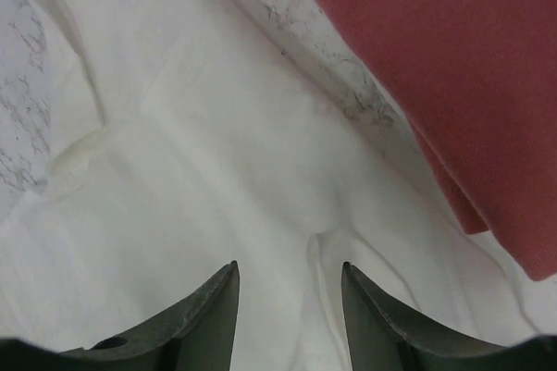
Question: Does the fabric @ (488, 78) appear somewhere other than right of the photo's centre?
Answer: No

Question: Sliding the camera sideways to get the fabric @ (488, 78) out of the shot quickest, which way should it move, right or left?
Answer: Left

